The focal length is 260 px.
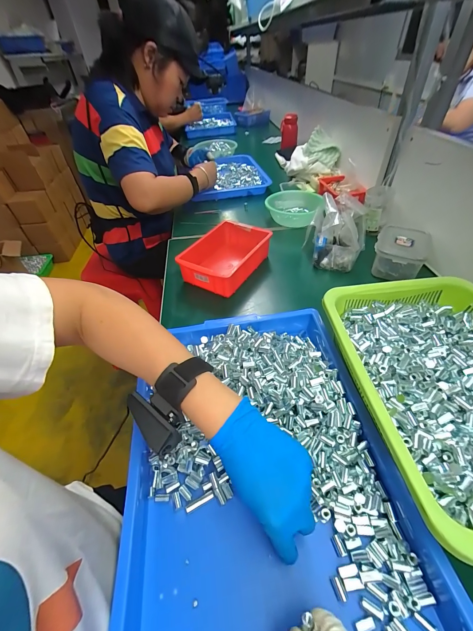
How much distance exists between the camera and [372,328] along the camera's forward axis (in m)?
0.381

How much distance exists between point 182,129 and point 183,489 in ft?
5.838

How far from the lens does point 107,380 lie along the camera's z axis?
1357mm

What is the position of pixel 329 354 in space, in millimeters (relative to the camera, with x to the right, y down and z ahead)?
(147, 62, 419)

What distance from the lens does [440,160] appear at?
20.15 inches

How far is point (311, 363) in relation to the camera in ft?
1.213

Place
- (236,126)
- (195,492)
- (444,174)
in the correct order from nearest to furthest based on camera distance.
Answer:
(195,492) < (444,174) < (236,126)

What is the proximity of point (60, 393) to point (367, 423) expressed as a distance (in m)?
1.412

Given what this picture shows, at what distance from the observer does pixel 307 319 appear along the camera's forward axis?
0.453m

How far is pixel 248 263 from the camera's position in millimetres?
547

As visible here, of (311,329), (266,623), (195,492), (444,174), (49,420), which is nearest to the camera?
(266,623)

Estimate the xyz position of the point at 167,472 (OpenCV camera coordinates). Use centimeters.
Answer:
(-8.2, 18.7, 31.5)

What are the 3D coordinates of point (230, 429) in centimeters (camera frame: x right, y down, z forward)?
(-0.6, 10.8, 25.1)

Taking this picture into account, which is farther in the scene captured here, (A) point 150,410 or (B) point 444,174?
(B) point 444,174

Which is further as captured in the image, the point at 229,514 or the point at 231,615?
the point at 229,514

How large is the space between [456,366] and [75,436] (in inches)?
54.18

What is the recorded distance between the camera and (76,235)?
236.5 centimetres

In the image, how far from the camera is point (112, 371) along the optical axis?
1.384 m

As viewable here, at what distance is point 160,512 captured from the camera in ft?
0.968

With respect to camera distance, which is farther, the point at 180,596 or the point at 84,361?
the point at 84,361

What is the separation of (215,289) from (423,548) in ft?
1.493

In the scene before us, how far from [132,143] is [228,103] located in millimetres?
2155
